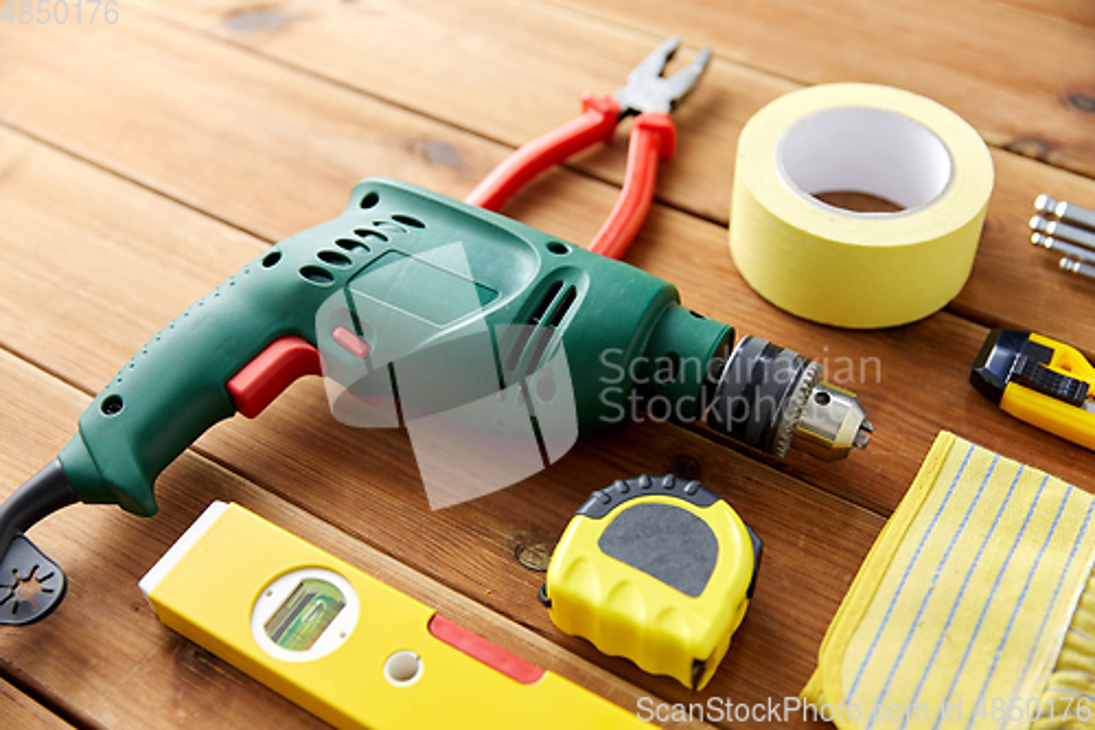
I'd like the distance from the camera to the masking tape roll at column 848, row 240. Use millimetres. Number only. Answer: 594
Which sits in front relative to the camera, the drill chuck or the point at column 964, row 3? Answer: drill chuck
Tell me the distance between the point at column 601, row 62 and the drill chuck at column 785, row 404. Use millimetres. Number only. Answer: 272
